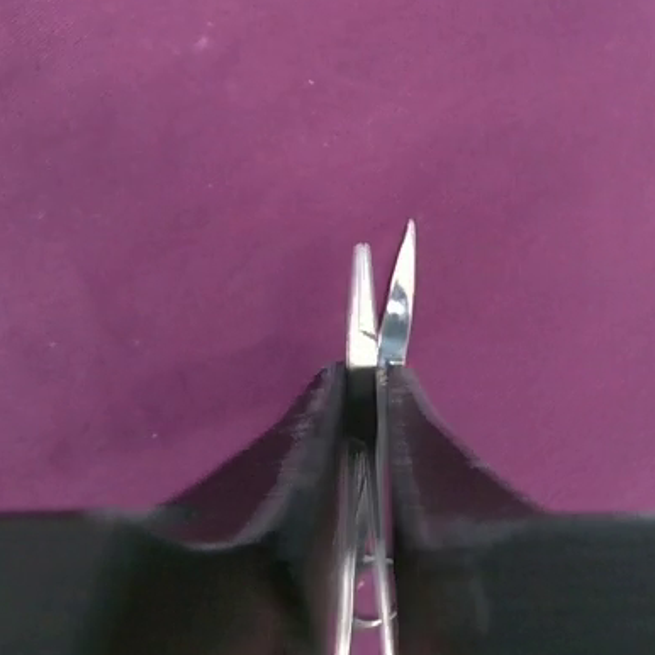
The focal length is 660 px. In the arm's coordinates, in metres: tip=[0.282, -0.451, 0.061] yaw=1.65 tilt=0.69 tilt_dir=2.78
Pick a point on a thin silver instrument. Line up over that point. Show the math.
Thin silver instrument: at (389, 352)
Going straight down, the gripper lands at: (321, 319)
Gap right in the picture: about 0.020 m
Gap up in the picture: about -0.013 m
Picture right, in the arm's axes = (cos(yaw), sin(yaw)) = (cos(1.65), sin(1.65)) = (-0.079, 0.997)
Picture up, in the arm's axes = (-sin(yaw), cos(yaw)) = (-0.997, -0.079)
Move = gap right * picture right + gap up * picture up = 0.020 * (-0.079, 0.997) + (-0.013) * (-0.997, -0.079) = (0.011, 0.021) m
Target = tip + move = (0.282, -0.451) + (0.011, 0.021) = (0.293, -0.430) m
Length of the move = sqrt(0.011^2 + 0.021^2) = 0.024 m
Lined up already (within 0.02 m)? 0.024 >= 0.02, so no
